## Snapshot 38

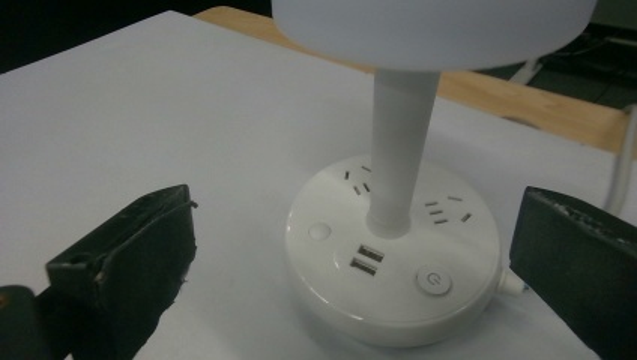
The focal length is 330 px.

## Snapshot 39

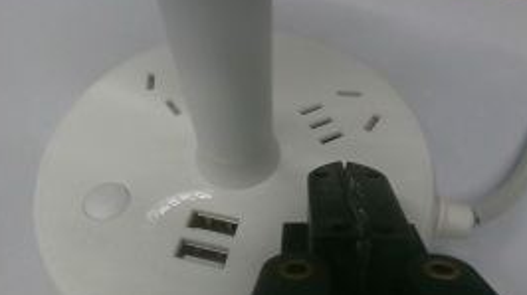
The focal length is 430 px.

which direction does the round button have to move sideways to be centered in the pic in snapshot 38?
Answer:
Left
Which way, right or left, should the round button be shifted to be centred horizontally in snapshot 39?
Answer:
Right
